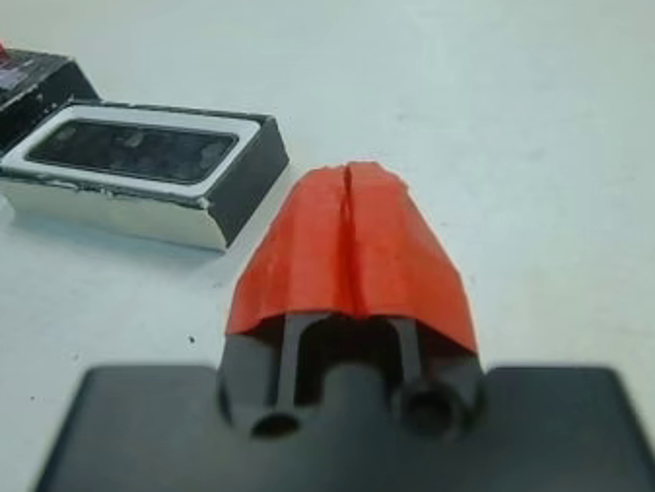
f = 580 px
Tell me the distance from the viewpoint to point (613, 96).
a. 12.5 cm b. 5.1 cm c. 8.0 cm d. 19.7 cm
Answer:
d
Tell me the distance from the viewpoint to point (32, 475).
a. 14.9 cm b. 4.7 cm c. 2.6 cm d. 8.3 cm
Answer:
a
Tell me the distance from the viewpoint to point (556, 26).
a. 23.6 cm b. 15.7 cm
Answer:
a
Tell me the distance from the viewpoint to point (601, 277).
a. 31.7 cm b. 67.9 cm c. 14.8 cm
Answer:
c
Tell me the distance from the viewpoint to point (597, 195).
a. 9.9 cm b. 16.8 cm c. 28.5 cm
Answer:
b
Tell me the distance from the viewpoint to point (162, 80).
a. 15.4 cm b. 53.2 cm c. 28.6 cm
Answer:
c
